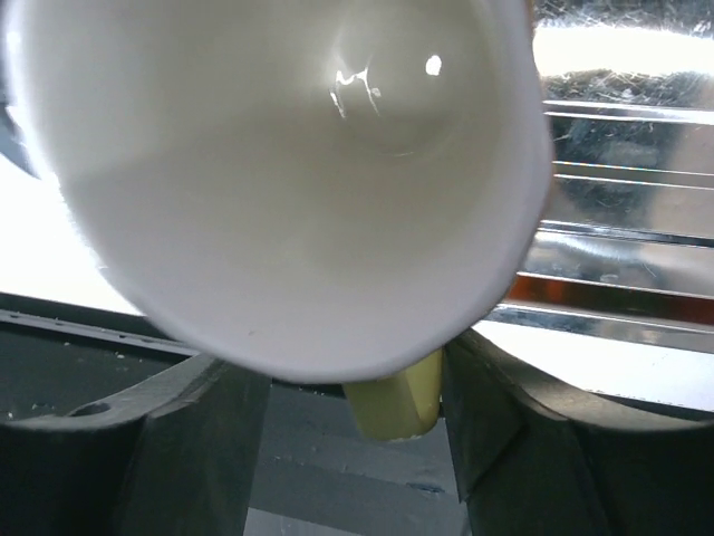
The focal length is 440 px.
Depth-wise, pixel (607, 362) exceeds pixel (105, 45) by 12.3 centimeters.
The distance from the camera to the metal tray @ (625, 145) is 15.1 centimeters.
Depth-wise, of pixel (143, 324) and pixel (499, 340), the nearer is pixel (499, 340).
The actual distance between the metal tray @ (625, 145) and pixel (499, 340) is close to 9.5 centimeters.
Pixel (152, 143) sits 8.5 centimeters from the camera.
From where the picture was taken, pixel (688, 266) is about 16.6 centimeters away.
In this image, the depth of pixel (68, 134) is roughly 7.0 centimeters.
